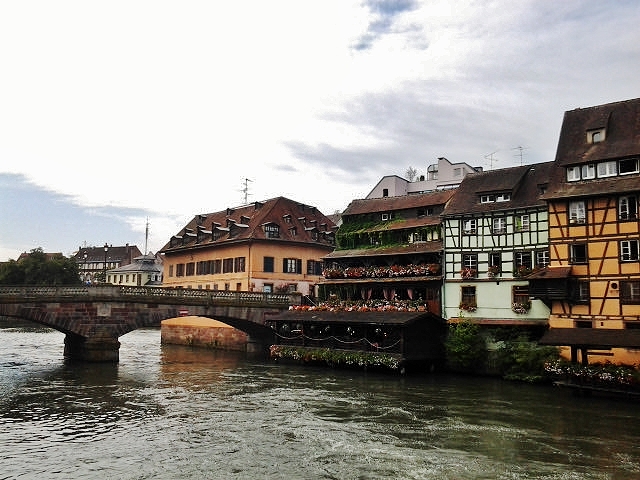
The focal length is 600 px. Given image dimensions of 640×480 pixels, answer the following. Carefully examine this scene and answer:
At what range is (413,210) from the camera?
47.1m

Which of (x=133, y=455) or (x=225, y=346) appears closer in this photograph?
(x=133, y=455)

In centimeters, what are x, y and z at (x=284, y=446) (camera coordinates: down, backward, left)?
(694, -2028, 119)

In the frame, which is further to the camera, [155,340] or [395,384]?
[155,340]

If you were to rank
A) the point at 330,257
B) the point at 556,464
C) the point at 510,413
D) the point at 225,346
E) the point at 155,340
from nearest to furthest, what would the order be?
1. the point at 556,464
2. the point at 510,413
3. the point at 330,257
4. the point at 225,346
5. the point at 155,340

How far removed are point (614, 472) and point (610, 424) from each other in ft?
21.7

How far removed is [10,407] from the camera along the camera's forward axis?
2673 cm

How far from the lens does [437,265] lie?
41.8m

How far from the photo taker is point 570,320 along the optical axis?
34.6 m

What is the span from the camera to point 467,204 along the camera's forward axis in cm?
4194

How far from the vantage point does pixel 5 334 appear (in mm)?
77688

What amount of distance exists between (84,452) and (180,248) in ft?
174

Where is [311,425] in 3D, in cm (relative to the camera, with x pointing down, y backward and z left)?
(716, -2328, 33)

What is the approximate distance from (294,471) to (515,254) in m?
25.8

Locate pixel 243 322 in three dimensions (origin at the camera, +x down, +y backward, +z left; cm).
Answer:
(695, -5078, 644)

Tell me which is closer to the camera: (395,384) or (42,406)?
(42,406)

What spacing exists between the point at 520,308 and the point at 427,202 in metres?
12.2

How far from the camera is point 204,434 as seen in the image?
2192 centimetres

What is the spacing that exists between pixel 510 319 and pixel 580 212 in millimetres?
7881

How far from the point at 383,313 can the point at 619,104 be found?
20.0m

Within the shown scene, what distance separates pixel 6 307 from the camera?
39.4 meters

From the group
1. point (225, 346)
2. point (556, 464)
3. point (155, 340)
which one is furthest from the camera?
point (155, 340)

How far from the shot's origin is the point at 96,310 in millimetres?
42375
